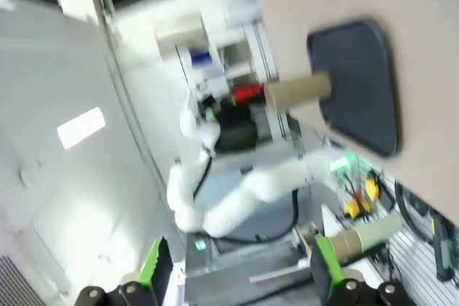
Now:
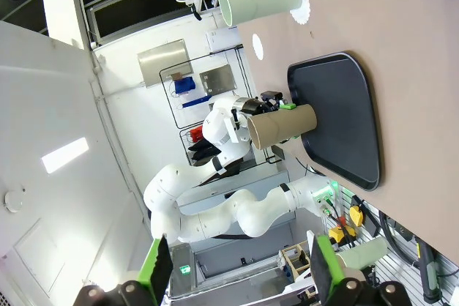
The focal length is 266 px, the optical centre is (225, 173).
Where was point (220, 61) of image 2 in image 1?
[238, 36]
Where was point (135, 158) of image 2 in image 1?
[152, 133]
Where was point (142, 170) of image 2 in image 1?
[159, 146]
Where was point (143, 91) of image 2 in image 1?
[159, 66]
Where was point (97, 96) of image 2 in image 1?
[113, 71]
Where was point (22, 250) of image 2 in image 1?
[38, 225]
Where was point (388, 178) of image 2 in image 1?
[406, 146]
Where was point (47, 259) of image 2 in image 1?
[63, 233]
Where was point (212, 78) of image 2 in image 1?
[229, 53]
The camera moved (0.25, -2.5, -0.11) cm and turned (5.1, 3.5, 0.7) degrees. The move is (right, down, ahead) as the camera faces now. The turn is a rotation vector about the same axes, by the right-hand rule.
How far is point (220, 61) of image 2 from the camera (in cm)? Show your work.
Same point in image 1: (238, 36)
Lens distortion: too large to triangulate
Estimated depth ≈ 408.2 cm
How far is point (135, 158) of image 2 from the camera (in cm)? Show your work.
Same point in image 1: (152, 133)
Lens distortion: small
Corrected for the turn = (152, 133) rotated by (-5.1, -3.5, -0.7) degrees = (135, 157)
Disparity in y = 157 − 158 = -1 px, too small to triangulate
Estimated depth ≈ 460.4 cm
